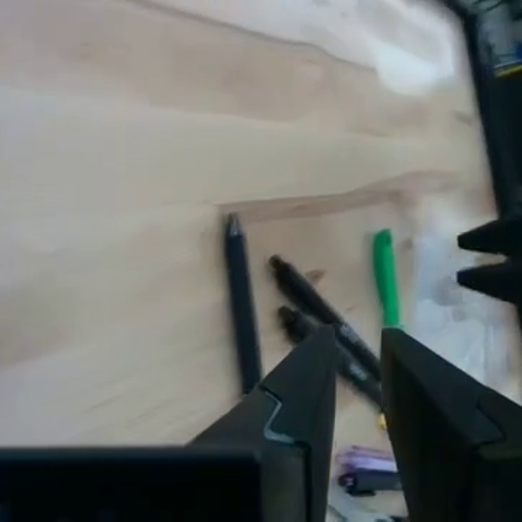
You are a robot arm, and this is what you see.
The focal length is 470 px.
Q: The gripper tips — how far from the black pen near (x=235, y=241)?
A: 13 cm.
